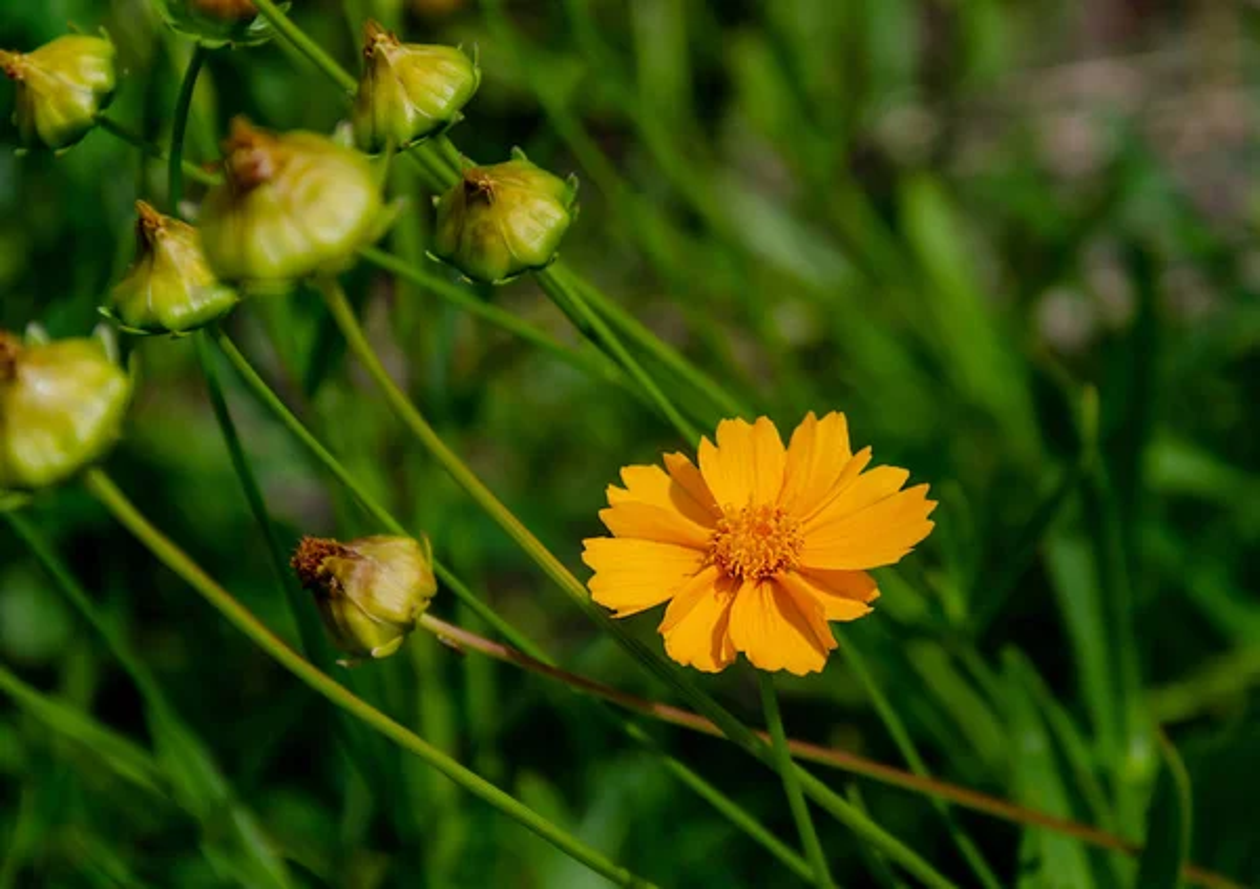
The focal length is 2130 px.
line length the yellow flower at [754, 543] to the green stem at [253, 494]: 7 cm.
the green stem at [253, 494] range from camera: 27 cm.
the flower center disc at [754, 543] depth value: 26 cm.
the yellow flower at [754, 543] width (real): 4 cm.
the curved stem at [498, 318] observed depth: 30 cm.
